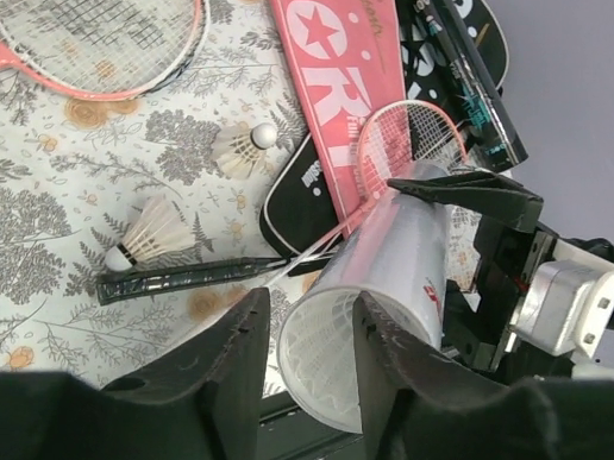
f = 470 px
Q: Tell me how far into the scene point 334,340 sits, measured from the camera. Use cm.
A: 20.0 centimeters or so.
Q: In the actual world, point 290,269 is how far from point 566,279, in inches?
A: They're about 13.6 inches apart.
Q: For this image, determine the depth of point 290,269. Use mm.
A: Roughly 535 millimeters from the viewpoint.
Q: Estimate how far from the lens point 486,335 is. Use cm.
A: I'd say 30.0 centimeters.
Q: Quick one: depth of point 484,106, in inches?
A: 29.9 inches or so.
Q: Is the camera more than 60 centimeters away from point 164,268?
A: No
